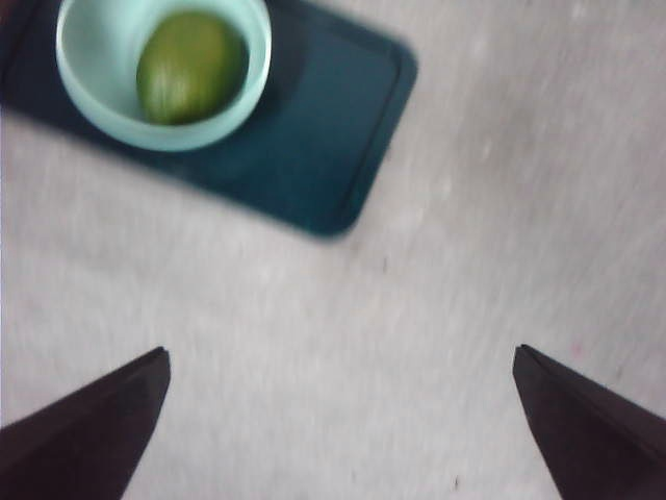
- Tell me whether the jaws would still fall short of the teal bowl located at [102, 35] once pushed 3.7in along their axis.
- Yes
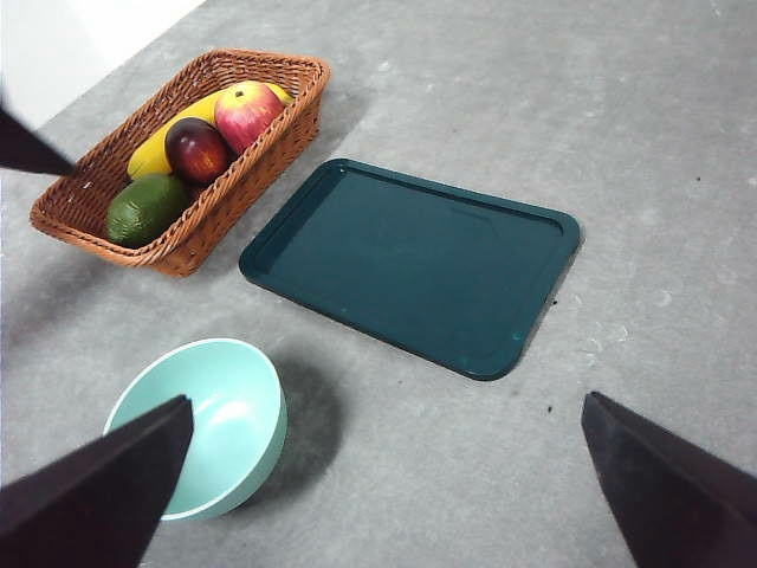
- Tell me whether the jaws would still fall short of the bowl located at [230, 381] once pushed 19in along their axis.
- No
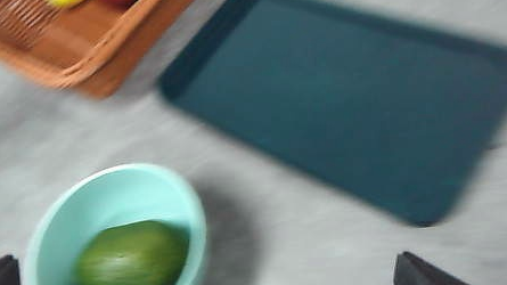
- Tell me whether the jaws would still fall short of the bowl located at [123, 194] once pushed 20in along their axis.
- No
